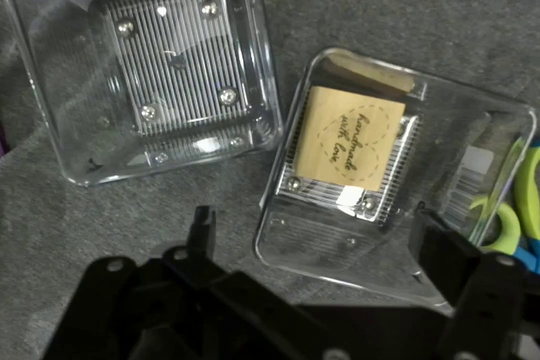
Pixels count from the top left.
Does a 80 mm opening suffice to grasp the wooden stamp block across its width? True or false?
True

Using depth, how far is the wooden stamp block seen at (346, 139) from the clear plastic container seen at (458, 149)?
86 mm

